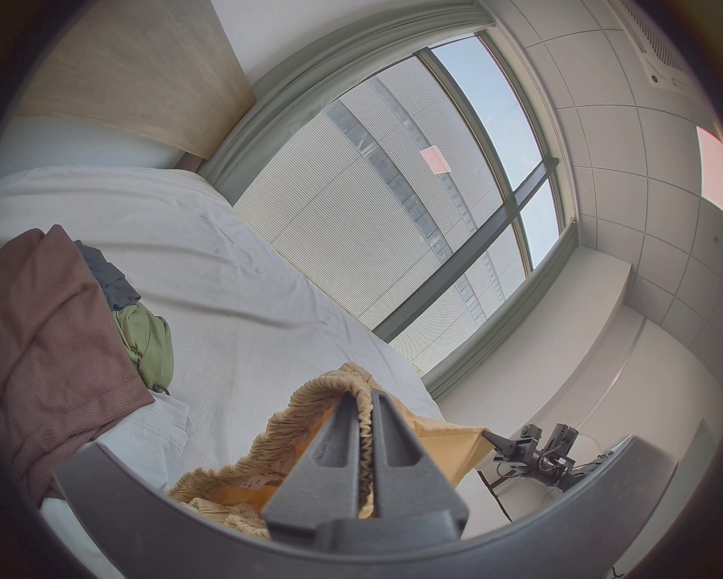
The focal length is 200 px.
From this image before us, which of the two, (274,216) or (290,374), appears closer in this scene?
(290,374)

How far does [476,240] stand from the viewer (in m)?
1.437

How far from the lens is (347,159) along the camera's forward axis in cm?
105.3

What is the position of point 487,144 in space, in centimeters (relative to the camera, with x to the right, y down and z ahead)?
(98.0, -112.9, 112.7)

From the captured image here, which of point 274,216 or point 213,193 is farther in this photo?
point 274,216

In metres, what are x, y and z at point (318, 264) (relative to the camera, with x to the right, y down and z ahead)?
(-0.270, -0.163, 1.239)

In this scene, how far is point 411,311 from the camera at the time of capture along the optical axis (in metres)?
1.472

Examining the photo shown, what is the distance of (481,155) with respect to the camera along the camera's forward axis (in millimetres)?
1233

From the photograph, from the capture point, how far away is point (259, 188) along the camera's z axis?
0.959m

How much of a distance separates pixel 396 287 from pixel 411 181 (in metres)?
0.769

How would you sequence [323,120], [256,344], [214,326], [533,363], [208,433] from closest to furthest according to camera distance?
[208,433] < [214,326] < [256,344] < [323,120] < [533,363]

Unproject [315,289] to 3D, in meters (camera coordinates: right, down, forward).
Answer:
(-0.244, -0.005, 1.049)

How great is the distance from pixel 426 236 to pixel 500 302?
1.180m

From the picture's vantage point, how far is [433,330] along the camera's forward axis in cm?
162.0

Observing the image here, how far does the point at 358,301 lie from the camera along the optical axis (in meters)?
1.413

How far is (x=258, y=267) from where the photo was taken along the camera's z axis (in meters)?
0.660

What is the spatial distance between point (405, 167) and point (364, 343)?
1.140 metres

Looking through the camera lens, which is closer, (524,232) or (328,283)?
(328,283)

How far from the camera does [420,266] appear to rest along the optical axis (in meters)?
1.467

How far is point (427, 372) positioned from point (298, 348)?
1.661 metres

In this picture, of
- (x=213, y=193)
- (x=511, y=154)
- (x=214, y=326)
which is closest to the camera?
(x=214, y=326)

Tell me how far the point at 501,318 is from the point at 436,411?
118.2 centimetres

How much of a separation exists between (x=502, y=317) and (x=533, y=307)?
57.4cm
